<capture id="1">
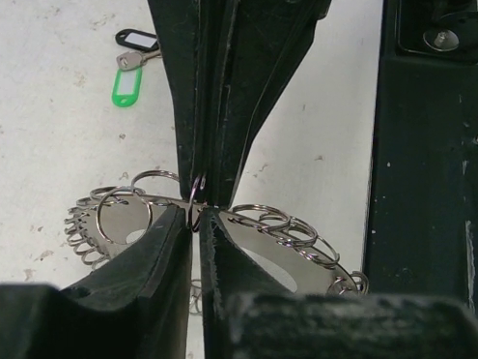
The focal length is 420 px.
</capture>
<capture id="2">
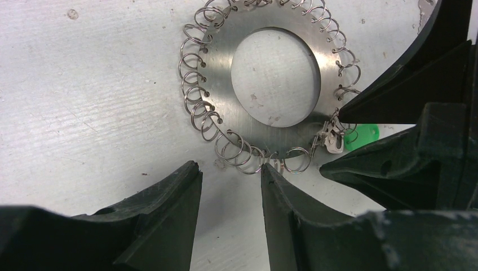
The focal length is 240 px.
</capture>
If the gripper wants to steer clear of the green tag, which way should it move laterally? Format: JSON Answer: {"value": "left"}
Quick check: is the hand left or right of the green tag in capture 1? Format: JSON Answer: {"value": "right"}
